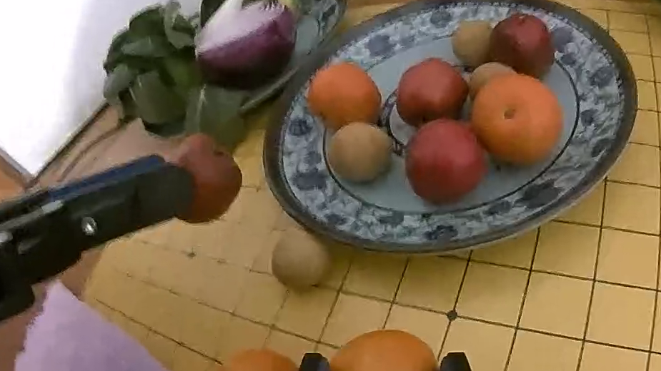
> How wide is the tan fruit at pixel (360, 148) from the gripper's point of view?
1: 28mm 2: 55mm 3: 14mm
1
> Give me the depth of the tan fruit at pixel (360, 148).
1: 489mm 2: 812mm 3: 295mm 4: 178mm
4
